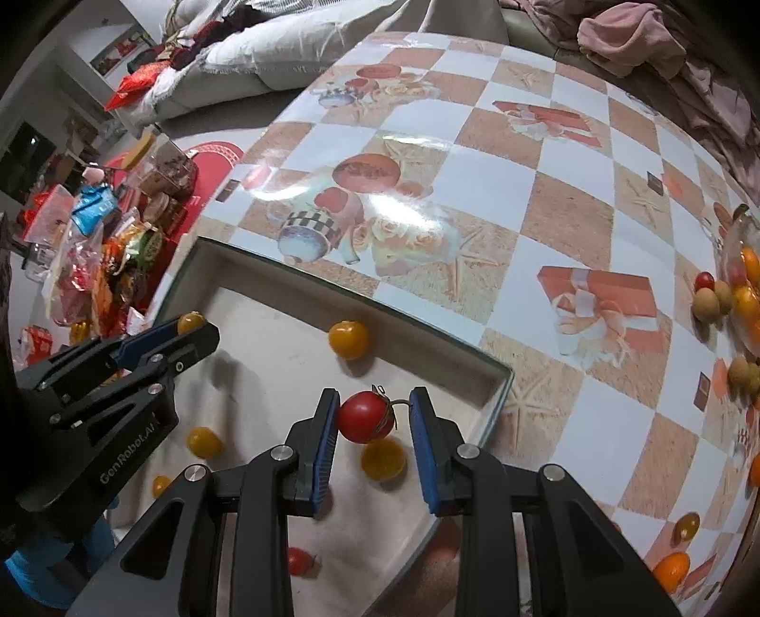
Input: Would the orange at (346, 337) turn out narrow enough for fingers spreading to 40 mm? Return a boolean.
Output: true
Input: Please say which way the tray at (265, 378) must be moved horizontally for it to be centred in this photo.
Output: right
Input: Okay, so there's the tray at (265, 378). Is the red cherry tomato at (365, 416) farther from the camera than that, or closer?
Output: closer
